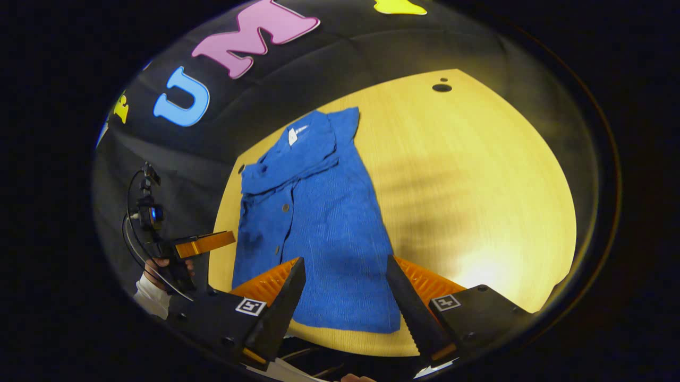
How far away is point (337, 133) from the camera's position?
403 millimetres

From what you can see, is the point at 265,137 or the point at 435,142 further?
the point at 265,137

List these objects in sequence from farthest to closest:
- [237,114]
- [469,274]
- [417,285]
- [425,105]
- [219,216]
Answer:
1. [219,216]
2. [237,114]
3. [425,105]
4. [469,274]
5. [417,285]

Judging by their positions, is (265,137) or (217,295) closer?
(217,295)

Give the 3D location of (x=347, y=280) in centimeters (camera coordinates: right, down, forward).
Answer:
(1.0, 14.8, 22.9)

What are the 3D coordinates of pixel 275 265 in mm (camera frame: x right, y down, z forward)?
(-135, 165, 305)

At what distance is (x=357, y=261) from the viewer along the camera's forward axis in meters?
0.24

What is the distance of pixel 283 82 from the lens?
427 millimetres

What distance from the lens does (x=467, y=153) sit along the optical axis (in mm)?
225

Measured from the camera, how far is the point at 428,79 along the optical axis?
14.18 inches

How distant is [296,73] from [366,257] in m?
0.60

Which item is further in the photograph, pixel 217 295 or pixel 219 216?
pixel 219 216

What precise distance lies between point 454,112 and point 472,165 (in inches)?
6.42

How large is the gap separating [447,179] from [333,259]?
0.23 metres

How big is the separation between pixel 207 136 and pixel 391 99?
0.82m

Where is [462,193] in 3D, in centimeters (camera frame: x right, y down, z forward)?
(18.1, -0.3, 20.7)

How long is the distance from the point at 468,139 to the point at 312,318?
456 mm

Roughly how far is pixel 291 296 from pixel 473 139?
363 millimetres

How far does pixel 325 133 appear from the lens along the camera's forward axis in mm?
432

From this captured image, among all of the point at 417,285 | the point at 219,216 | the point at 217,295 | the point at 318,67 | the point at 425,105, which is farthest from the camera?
the point at 219,216

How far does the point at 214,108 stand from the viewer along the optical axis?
1.503 feet

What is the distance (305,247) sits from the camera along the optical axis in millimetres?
297

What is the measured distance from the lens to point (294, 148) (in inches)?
18.99
